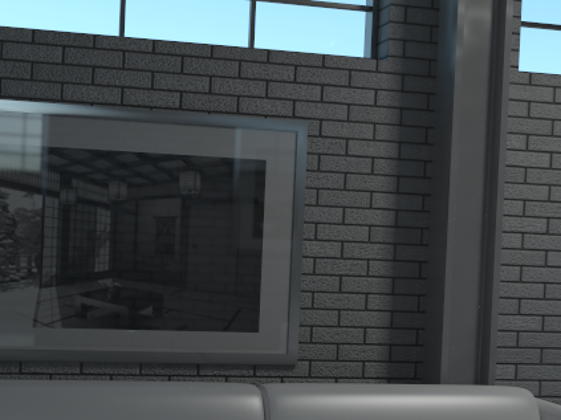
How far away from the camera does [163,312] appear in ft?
15.5

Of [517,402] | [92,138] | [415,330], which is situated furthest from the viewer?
[415,330]

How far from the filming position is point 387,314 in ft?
16.3

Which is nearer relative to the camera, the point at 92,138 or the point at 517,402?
the point at 517,402

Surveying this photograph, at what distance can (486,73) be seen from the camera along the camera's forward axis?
487 cm

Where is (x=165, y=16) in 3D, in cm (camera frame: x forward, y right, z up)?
(496, -48, 81)

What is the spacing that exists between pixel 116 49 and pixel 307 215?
40.3 inches

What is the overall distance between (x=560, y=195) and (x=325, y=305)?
1175 mm

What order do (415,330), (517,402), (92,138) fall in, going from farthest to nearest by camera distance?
(415,330)
(92,138)
(517,402)

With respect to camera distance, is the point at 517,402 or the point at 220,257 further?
the point at 220,257

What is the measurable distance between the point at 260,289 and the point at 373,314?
1.67 ft

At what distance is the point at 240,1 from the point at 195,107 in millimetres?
563

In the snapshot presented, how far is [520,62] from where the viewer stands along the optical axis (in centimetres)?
536

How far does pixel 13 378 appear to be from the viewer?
15.1 feet

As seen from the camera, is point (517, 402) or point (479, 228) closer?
point (517, 402)

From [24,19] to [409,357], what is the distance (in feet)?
6.97

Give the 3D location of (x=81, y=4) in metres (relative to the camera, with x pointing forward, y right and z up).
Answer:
(4.88, -0.82, 0.84)

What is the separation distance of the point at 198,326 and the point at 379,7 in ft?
5.24

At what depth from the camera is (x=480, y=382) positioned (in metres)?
4.83

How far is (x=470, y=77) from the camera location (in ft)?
15.9

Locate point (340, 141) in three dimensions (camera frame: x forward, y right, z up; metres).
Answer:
(4.93, 0.25, 0.29)

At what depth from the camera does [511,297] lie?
5.12 meters

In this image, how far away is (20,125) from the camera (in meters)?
4.60
